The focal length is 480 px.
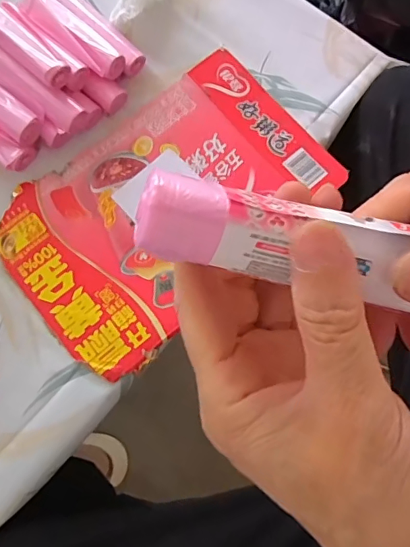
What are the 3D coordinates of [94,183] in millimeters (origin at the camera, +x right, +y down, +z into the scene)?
(-110, -91, 474)

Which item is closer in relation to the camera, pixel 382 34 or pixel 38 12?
pixel 38 12

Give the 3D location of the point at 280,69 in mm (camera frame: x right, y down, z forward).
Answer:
(82, -219, 508)

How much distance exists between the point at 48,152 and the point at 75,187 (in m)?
0.05

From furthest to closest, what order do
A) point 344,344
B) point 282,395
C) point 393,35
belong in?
1. point 393,35
2. point 282,395
3. point 344,344

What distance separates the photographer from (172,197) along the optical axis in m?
0.14

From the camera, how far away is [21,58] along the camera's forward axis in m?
0.45

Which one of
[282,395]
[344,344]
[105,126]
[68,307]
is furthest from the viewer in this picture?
[105,126]

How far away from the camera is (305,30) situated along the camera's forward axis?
1.705 ft

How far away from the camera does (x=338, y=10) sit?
1.855 ft

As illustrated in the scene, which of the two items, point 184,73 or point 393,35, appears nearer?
point 184,73

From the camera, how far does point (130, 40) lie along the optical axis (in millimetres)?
499

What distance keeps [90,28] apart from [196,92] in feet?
0.41

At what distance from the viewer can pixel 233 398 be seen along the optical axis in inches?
6.37

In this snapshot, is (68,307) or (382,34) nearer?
(68,307)

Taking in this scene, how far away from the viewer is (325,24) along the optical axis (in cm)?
52.0

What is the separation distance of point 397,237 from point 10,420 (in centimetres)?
38.7

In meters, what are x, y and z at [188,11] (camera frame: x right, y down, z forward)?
(-0.018, -0.288, 0.510)

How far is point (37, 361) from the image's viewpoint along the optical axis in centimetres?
44.3

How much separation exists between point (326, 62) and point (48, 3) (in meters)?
0.30

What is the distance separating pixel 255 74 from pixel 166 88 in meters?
0.10

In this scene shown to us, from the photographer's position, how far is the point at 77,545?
0.40m

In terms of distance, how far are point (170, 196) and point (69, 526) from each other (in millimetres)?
377
